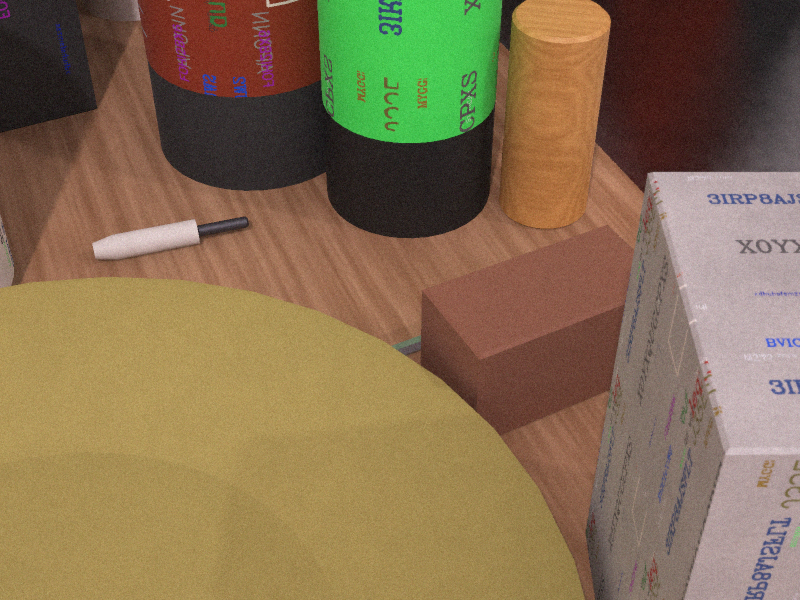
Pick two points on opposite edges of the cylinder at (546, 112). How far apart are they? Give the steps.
Physical size ≈ 3.0 cm
Opposite edges: (505, 110), (597, 116)
Apparent size = √((597 − 505)² + (116 − 110)²) = 92 px
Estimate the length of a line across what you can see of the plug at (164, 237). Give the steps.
Physical size ≈ 5.3 cm
Opposite edges: (94, 251), (247, 221)
Apparent size = √((247 − 94)² + (251 − 221)²) = 156 px
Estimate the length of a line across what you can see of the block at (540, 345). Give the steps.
Physical size ≈ 4.7 cm
Opposite edges: (510, 259), (563, 408)
Apparent size = √((563 − 510)² + (408 − 259)²) = 158 px
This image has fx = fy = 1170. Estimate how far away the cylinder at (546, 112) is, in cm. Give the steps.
Distance = focal length × physical size ÷ apparent size = 1170 × 3.0 ÷ 92 = 38.2 cm
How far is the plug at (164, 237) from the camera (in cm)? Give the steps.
Distance = focal length × physical size ÷ apparent size = 1170 × 5.3 ÷ 156 = 39.8 cm
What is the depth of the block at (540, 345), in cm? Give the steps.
Distance = focal length × physical size ÷ apparent size = 1170 × 4.7 ÷ 158 = 34.8 cm
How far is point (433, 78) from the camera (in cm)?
36.9
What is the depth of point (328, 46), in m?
0.378
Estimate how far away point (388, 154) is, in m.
0.389
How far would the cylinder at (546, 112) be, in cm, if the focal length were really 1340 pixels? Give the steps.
Distance = focal length × physical size ÷ apparent size = 1340 × 3.0 ÷ 92 = 43.7 cm
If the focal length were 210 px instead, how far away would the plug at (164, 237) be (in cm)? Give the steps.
Distance = focal length × physical size ÷ apparent size = 210 × 5.3 ÷ 156 = 7.1 cm
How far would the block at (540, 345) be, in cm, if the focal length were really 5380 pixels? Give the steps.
Distance = focal length × physical size ÷ apparent size = 5380 × 4.7 ÷ 158 = 160.0 cm
